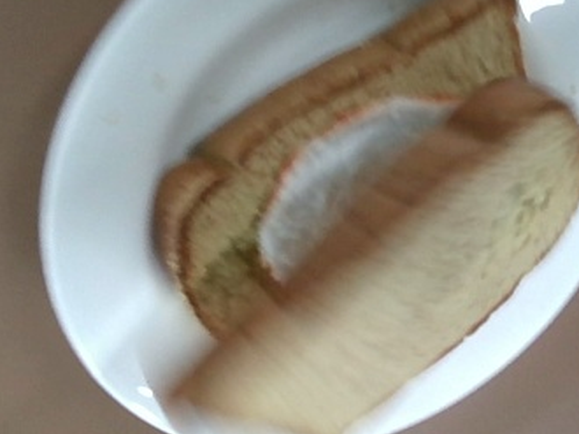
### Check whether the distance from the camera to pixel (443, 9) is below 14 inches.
yes

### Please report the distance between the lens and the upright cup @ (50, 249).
I don't see an upright cup.

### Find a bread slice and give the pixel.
(395, 292)

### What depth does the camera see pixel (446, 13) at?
The depth at pixel (446, 13) is 8.2 inches.

